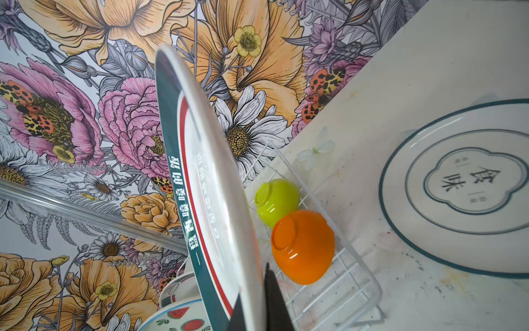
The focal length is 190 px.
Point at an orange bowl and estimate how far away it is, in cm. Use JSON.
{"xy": [302, 232], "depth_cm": 27.8}
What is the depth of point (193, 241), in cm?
20.7
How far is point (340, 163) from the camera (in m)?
0.38
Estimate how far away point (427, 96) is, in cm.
29.0
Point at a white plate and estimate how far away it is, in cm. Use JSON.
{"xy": [454, 187], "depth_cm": 21.3}
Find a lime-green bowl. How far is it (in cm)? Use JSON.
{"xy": [278, 193], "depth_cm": 37.6}
